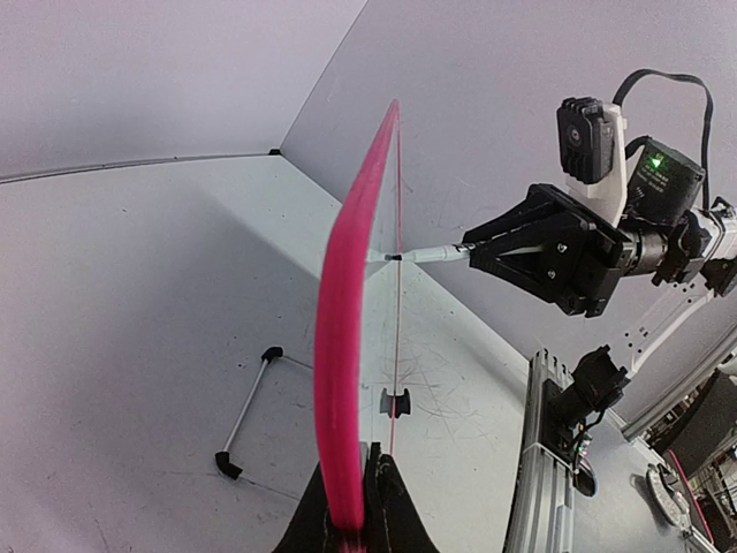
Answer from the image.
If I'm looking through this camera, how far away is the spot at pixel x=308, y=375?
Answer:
16.1 inches
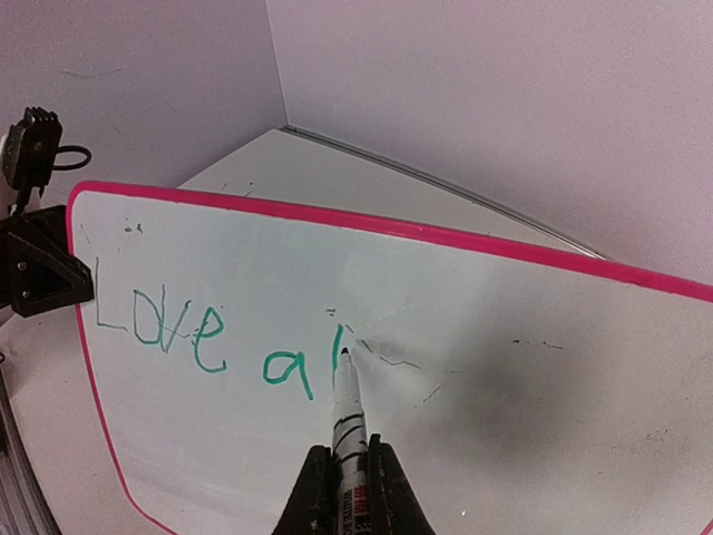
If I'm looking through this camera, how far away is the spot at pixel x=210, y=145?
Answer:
29.1 inches
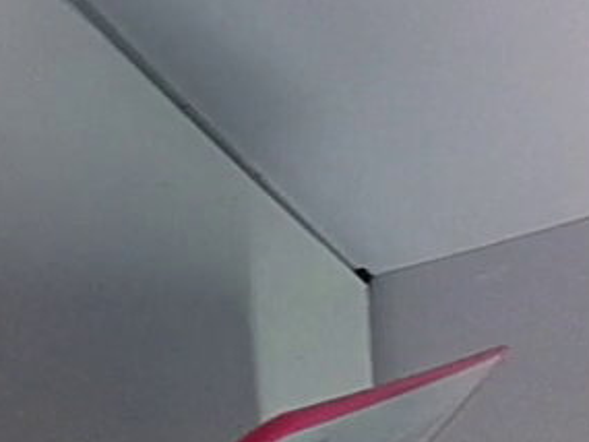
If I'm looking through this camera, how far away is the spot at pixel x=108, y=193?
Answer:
22.6 inches
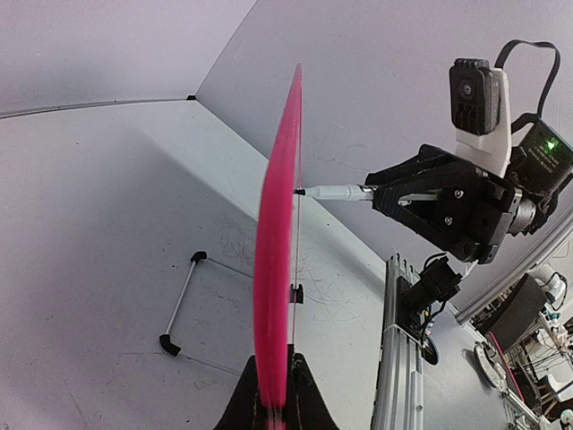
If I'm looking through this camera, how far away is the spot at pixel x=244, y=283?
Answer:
16.6 inches
